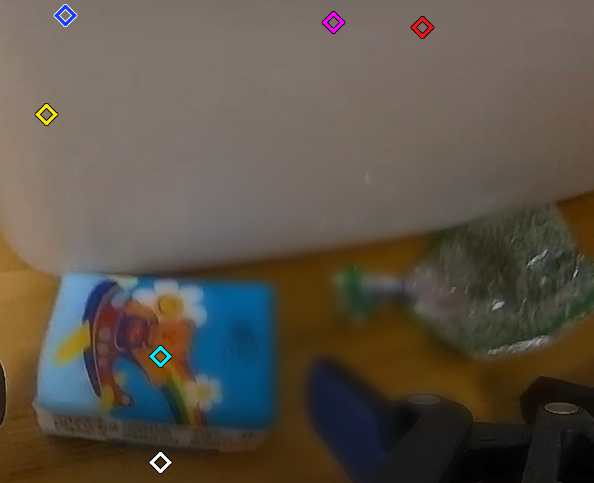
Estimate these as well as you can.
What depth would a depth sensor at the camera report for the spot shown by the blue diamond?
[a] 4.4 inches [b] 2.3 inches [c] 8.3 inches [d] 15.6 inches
a
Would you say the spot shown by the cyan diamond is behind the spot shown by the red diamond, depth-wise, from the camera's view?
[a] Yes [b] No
a
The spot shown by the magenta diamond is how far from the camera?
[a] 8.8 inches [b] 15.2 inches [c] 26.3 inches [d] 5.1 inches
d
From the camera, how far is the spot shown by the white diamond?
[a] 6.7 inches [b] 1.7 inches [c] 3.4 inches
a
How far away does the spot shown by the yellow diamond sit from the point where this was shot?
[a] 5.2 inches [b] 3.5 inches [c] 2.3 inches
a
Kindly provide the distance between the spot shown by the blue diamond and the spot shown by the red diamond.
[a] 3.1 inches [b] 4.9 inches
a
